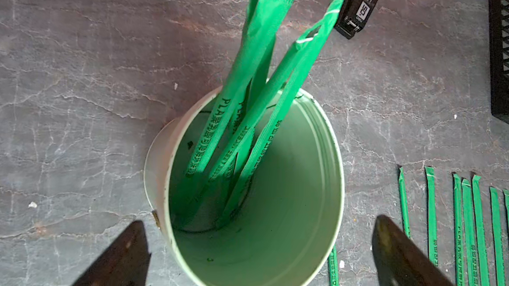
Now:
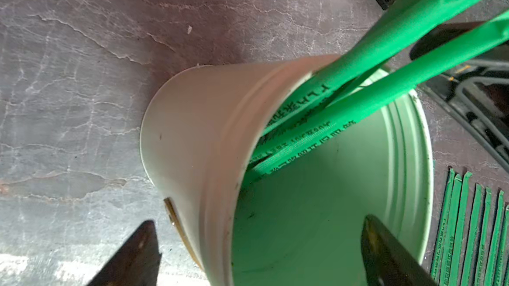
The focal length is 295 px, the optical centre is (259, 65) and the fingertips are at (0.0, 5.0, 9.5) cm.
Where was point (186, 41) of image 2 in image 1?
[174, 95]
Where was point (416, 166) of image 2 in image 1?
[331, 155]
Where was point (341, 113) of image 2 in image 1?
[249, 117]
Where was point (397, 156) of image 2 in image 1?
[322, 150]
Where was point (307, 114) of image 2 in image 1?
[235, 125]
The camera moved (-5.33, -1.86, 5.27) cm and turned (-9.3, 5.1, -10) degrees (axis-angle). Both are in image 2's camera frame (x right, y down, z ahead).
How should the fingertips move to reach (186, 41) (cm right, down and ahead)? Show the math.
Same point in image 1: (174, 95)
Lens distortion: small
Without the rotation = (174, 95) rotated by (9.3, -5.1, 10) degrees = (145, 29)
Shift in x = 145 - 186 = -41 px
Pixels from centre = 145 - 259 = -114 px
Depth = (focal length * move right - pixels from centre * move ahead) / shift = (295 * (-5.33) - (-114) * 5.27) / (-41) = (-1572.35 - (-600.78)) / (-41) = -971.57 / (-41) = 23.7 cm
Right of the camera = (x - centre x) * depth / focal length = (186 - 259) * 23.7 / 295 = -5.9 cm
Down from the camera = (y - centre y) * depth / focal length = (41 - 65) * 23.7 / 295 = -1.9 cm
Offset = (right, down, depth) - fingertips = (-5.9, -1.9, 23.7) - (0.0, 5.0, 9.5) = (-5.9, -6.9, 14.2) cm
Between the fingers? no
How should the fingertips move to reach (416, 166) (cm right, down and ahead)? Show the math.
Same point in image 1: (331, 155)
Lens distortion: small
Without the rotation = (331, 155) rotated by (9.3, -5.1, 10) degrees = (290, 112)
Shift in x = 290 - 416 = -126 px
Pixels from centre = 290 - 259 = 31 px
Depth = (focal length * move right - pixels from centre * move ahead) / shift = (295 * (-5.33) - 31 * 5.27) / (-126) = (-1572.35 - 163.37) / (-126) = -1735.72 / (-126) = 13.8 cm
Right of the camera ~ 7.4 cm
Down from the camera ~ 4.4 cm
Offset = (right, down, depth) - fingertips = (7.4, 4.4, 13.8) - (0.0, 5.0, 9.5) = (7.4, -0.6, 4.3) cm
Between the fingers? no
